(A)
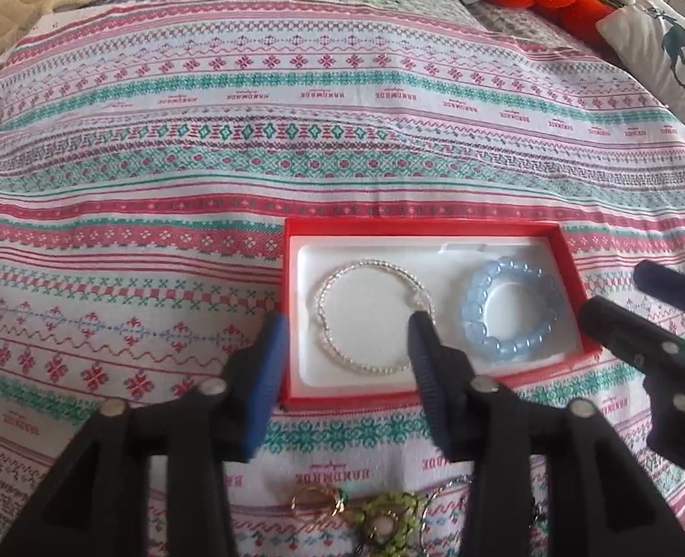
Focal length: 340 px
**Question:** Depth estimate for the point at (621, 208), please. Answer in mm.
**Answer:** 276

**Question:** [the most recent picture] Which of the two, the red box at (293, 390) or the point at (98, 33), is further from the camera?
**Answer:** point at (98, 33)

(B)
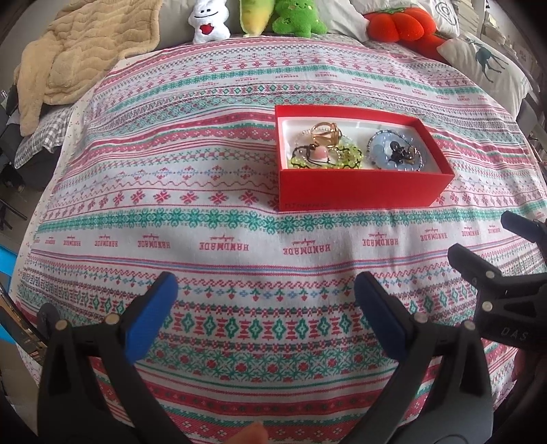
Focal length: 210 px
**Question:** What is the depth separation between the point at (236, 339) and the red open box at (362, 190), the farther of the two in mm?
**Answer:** 29

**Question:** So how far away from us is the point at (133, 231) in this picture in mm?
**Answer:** 173

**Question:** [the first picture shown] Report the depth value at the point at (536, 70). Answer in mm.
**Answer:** 333

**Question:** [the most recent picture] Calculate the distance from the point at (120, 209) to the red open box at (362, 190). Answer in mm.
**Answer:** 230

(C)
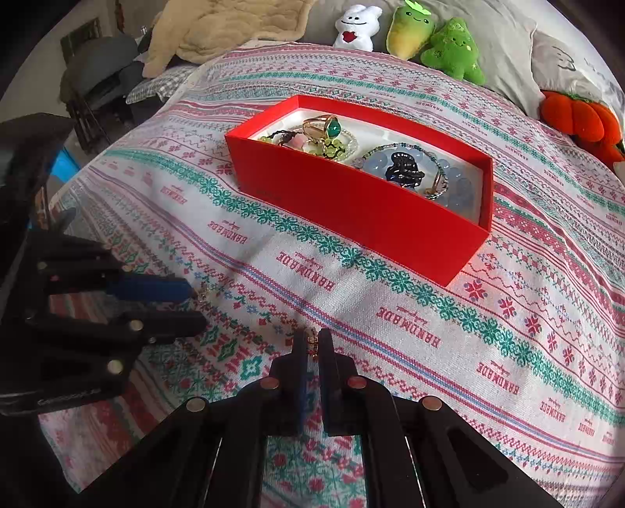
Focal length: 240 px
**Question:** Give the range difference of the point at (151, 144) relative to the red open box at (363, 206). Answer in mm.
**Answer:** 87

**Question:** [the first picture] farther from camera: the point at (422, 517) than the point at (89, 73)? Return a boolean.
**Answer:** False

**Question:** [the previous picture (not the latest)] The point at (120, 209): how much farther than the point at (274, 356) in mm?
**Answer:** 54

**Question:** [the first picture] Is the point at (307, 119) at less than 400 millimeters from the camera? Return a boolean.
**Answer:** True

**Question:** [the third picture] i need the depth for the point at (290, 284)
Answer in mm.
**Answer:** 143

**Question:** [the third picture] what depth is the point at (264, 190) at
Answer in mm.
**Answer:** 167

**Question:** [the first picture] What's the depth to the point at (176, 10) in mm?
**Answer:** 272

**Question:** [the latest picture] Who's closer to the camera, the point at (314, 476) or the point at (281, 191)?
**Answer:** point at (314, 476)

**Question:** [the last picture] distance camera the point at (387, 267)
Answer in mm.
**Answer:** 144

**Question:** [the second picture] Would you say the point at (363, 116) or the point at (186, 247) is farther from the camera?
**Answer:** point at (363, 116)

